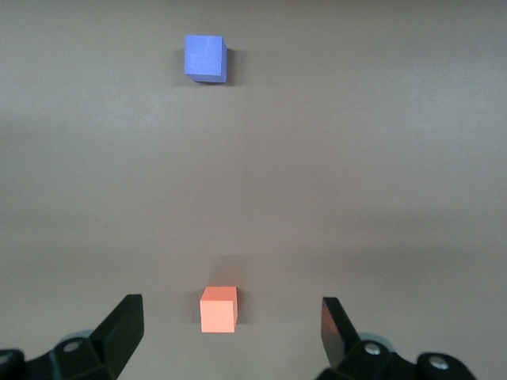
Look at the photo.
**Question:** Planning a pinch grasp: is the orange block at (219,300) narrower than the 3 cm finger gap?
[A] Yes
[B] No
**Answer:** B

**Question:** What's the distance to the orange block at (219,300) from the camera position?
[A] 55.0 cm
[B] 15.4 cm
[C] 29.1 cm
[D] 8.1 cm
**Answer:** A

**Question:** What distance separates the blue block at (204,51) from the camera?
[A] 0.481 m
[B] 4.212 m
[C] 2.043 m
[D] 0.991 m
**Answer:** A

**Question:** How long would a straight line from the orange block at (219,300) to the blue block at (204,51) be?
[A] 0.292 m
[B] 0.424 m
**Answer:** B

